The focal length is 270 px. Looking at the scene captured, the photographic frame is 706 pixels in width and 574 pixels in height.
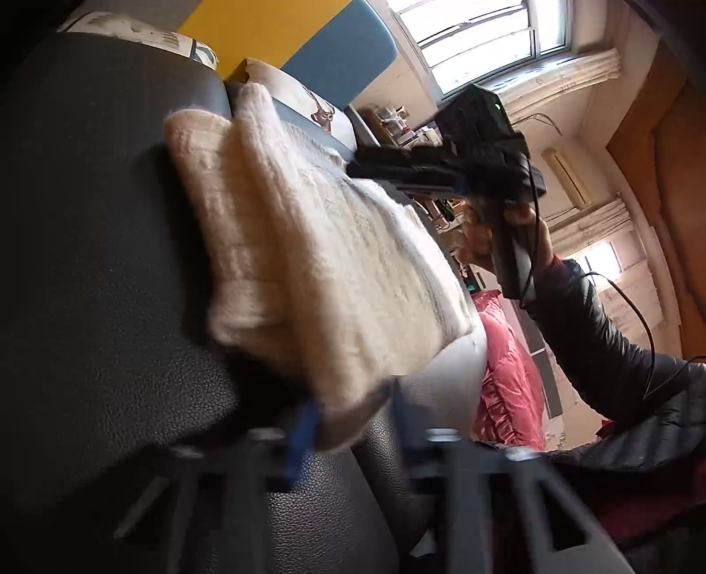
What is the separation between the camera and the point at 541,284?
0.27 metres

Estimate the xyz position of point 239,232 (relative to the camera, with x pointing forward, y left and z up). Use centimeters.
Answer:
(11.7, 5.3, 3.6)

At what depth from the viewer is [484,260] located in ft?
0.83

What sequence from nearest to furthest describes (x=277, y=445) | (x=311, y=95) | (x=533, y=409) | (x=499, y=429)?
(x=277, y=445), (x=311, y=95), (x=499, y=429), (x=533, y=409)

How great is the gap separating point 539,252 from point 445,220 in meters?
1.86

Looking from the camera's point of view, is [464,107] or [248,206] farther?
[464,107]

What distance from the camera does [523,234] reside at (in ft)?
0.71

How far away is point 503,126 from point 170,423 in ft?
0.97

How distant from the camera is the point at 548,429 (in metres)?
2.39

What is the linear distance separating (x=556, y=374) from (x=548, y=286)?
3.13 meters

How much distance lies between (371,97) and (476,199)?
139.6 cm

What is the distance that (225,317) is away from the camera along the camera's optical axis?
0.353 ft

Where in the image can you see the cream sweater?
(318, 247)

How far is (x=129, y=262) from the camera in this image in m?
0.09

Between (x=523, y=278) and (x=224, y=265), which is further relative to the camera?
(x=523, y=278)

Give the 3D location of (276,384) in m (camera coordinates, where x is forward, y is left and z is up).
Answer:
(0.126, 0.036, -0.037)

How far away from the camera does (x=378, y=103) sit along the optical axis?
120.0cm

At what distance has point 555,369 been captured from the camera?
7.926ft
